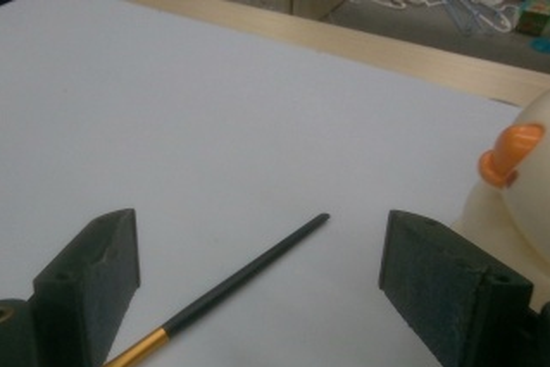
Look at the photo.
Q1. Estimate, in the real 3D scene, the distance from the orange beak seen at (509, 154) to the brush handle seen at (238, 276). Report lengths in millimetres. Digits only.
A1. 122

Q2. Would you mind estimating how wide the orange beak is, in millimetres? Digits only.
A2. 10

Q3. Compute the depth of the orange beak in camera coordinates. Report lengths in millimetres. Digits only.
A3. 118

